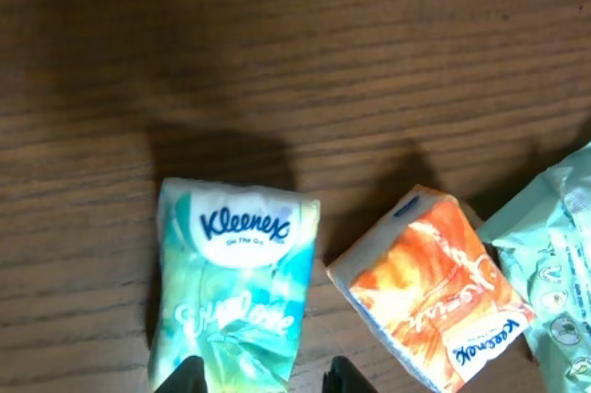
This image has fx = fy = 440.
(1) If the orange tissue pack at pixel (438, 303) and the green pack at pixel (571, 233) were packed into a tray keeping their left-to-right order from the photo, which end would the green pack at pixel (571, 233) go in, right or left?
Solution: right
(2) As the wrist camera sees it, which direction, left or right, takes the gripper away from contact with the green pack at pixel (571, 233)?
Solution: left
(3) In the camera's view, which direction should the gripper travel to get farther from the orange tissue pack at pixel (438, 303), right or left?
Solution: left
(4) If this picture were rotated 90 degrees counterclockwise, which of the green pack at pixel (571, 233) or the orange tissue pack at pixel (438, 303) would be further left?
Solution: the green pack
